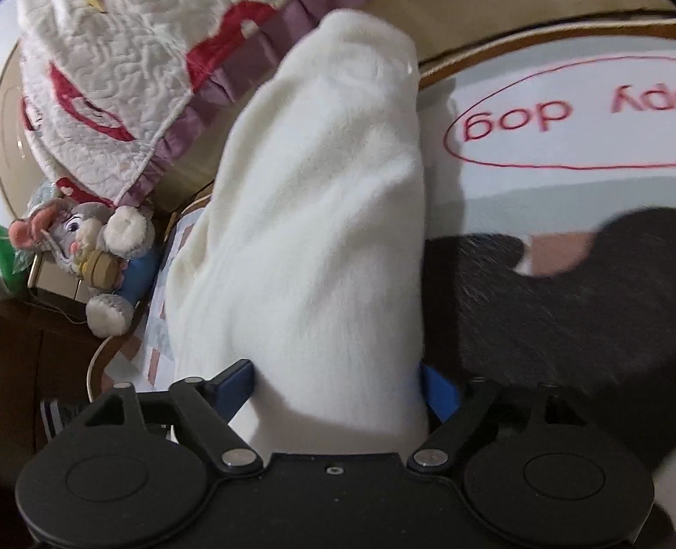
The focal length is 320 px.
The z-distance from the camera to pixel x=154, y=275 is 745 millimeters.
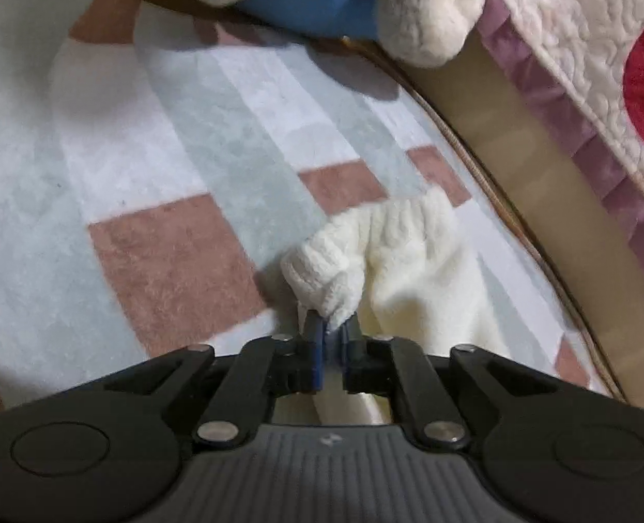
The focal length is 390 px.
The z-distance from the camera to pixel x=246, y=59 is 285 millimeters.
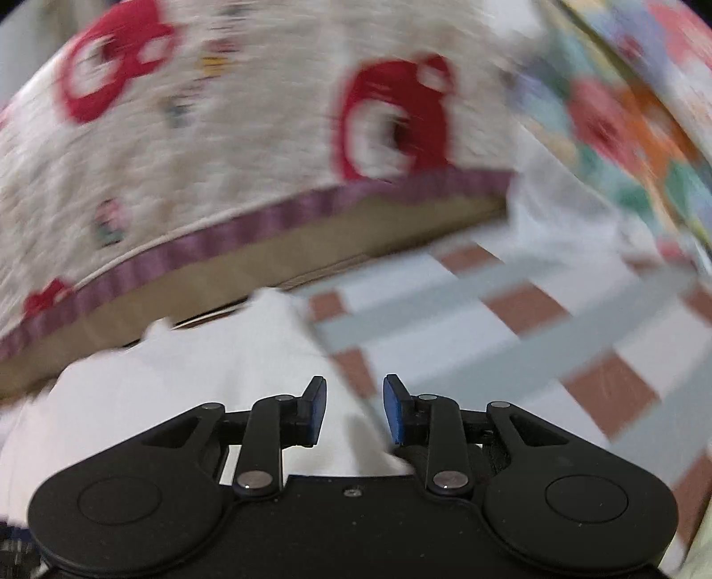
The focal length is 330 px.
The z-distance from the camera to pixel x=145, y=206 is 393 millimeters.
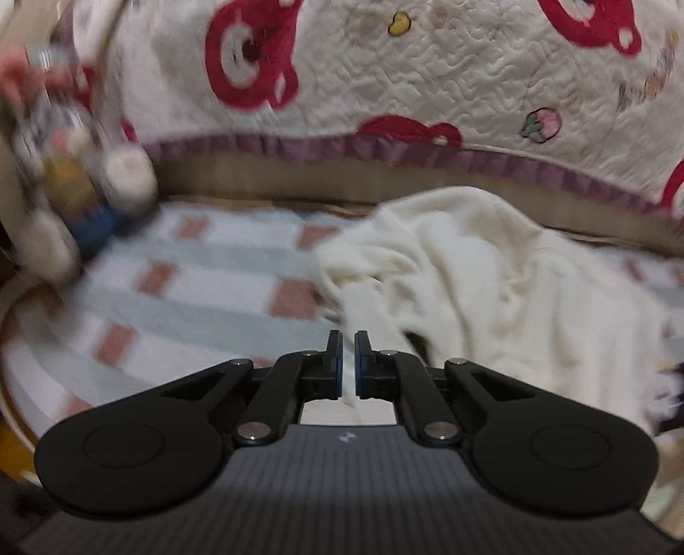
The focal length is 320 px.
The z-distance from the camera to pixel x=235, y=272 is 474 millimeters.
